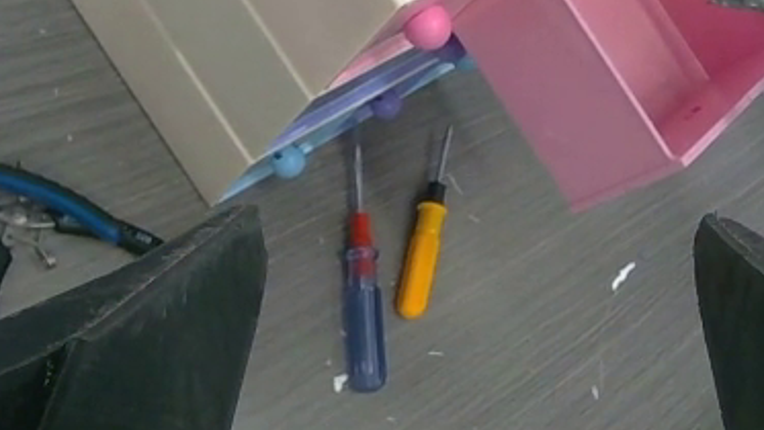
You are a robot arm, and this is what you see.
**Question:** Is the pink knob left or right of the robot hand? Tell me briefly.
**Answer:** Left, no doubt.

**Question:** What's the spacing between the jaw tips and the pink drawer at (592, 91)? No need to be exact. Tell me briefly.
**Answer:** About 195 mm straight-line.

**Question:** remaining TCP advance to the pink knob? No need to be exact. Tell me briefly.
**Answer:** 152 mm along the approach axis.

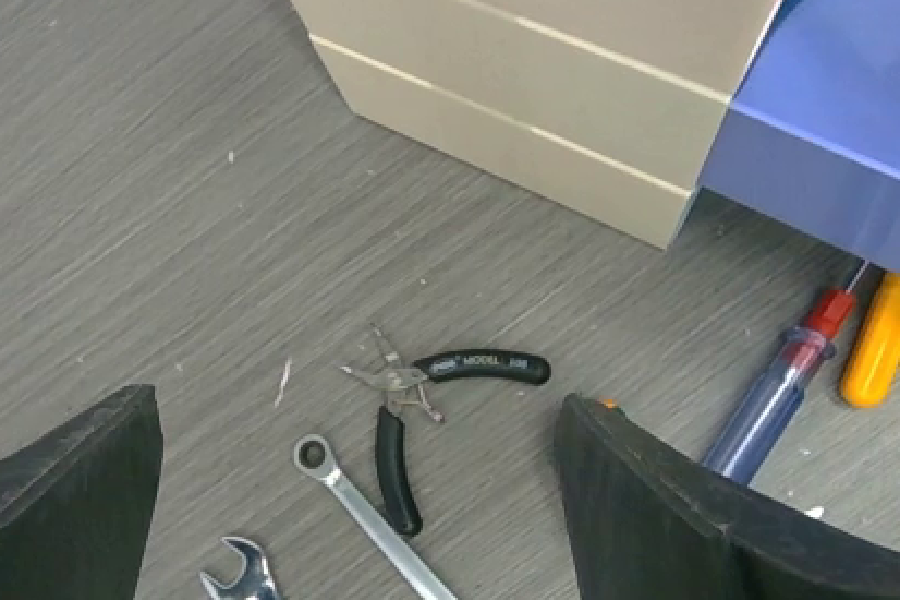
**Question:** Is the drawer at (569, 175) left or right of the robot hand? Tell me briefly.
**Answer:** Right, no doubt.

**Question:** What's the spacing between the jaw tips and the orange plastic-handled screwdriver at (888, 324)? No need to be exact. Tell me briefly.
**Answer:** About 292 mm straight-line.

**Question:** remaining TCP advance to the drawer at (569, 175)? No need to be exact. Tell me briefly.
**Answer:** 189 mm along the approach axis.

